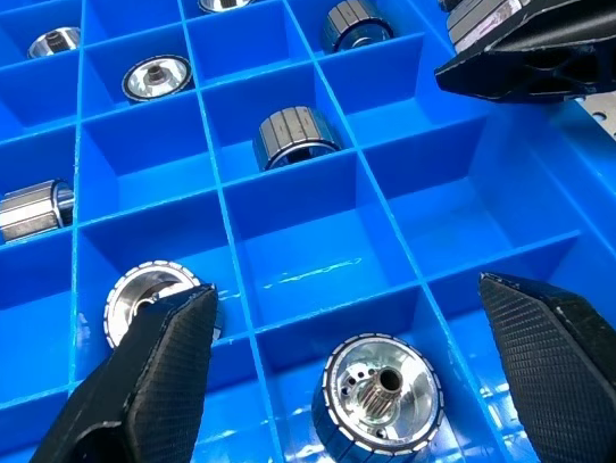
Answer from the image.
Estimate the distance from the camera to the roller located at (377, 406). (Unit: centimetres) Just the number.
12.1
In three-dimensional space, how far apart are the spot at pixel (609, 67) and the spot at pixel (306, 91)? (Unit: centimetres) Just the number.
12.1
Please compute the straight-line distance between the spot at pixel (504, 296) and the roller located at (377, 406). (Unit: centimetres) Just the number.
4.9
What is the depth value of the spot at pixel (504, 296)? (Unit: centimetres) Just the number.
9.4
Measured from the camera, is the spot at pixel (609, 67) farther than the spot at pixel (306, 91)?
no
